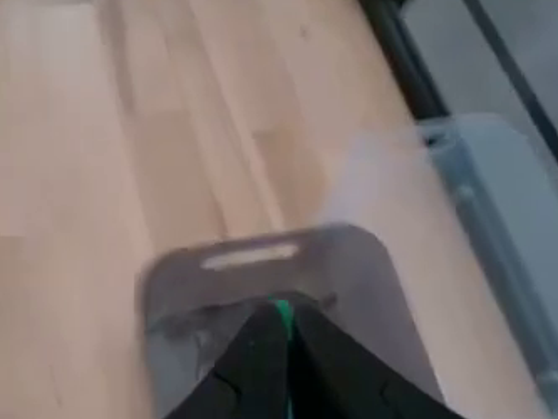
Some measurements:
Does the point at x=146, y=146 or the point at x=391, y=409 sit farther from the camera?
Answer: the point at x=146, y=146
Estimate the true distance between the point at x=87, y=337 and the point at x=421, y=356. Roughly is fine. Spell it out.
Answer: one hundred eighty-eight millimetres
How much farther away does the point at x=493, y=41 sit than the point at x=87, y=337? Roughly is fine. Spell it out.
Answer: one thousand six hundred twenty-four millimetres
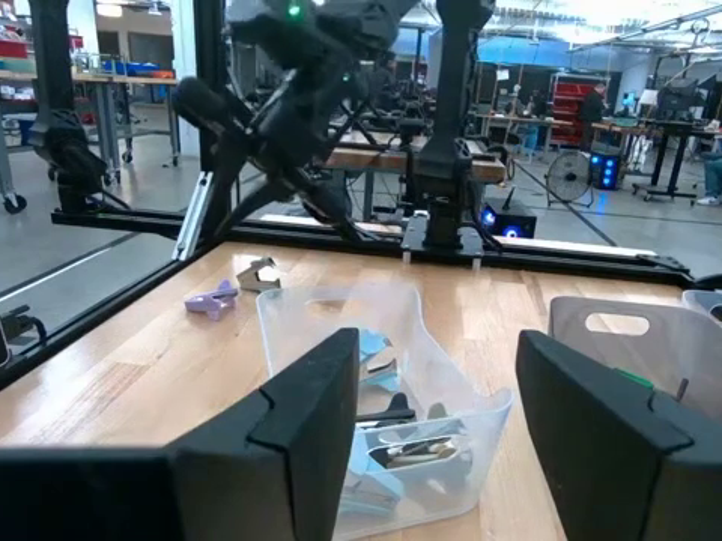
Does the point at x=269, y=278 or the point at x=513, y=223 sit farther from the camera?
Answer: the point at x=513, y=223
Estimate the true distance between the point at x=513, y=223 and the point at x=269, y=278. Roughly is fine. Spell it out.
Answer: two thousand one hundred eighty-nine millimetres
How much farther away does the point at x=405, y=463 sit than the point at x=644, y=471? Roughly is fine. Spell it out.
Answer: two hundred fifteen millimetres
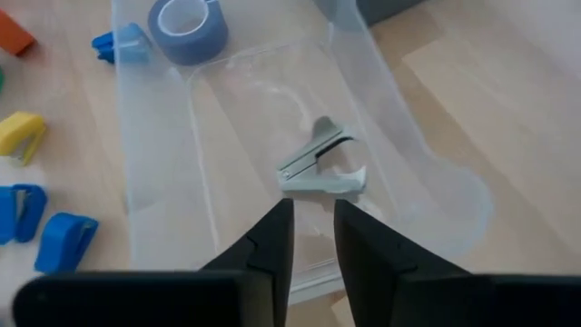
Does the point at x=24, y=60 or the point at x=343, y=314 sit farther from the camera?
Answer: the point at x=24, y=60
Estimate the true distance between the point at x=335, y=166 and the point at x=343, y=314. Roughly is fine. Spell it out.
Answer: ninety-three millimetres
